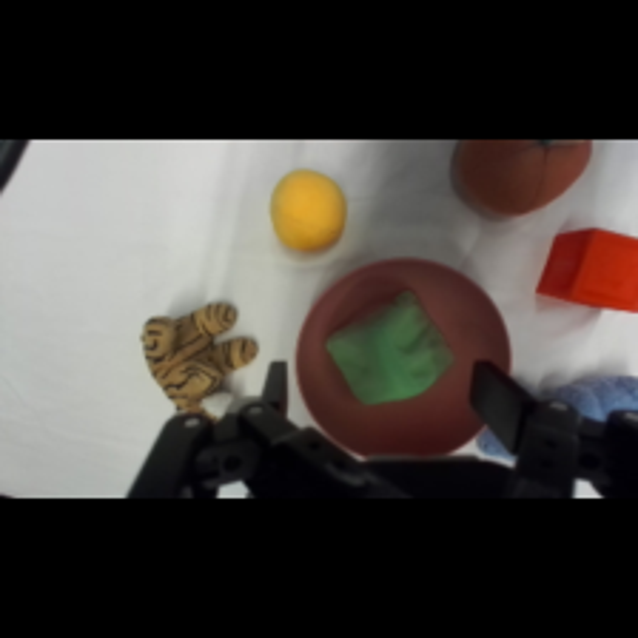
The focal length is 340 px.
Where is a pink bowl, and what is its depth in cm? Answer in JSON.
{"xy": [331, 394], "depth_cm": 32.6}
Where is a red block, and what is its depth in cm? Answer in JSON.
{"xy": [593, 269], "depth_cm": 28.0}
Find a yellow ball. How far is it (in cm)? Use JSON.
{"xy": [309, 212], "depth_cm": 27.3}
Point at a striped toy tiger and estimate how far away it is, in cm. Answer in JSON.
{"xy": [192, 354], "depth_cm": 32.3}
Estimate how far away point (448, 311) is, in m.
0.32
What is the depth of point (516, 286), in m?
0.33
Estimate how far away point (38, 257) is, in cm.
36.4
